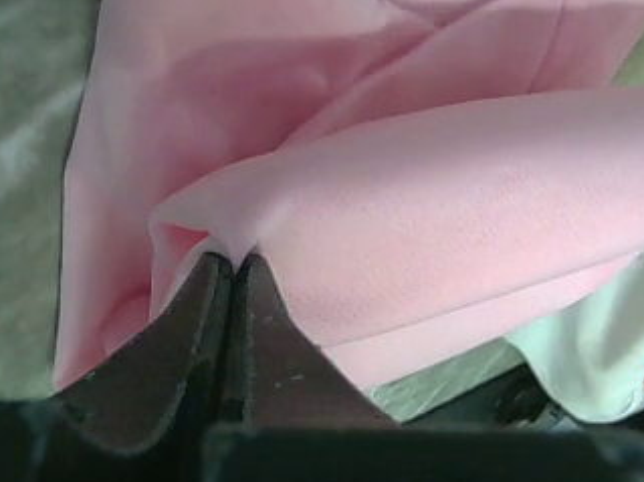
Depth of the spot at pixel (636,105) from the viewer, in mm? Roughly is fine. 223
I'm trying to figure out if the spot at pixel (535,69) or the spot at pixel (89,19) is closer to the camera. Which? spot at pixel (89,19)
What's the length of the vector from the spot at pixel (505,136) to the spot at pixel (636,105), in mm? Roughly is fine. 52
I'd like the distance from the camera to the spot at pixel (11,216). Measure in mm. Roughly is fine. 211
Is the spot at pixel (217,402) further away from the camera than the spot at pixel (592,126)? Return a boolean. false
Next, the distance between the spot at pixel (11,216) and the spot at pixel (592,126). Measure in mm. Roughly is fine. 157
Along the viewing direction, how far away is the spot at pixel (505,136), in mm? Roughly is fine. 195
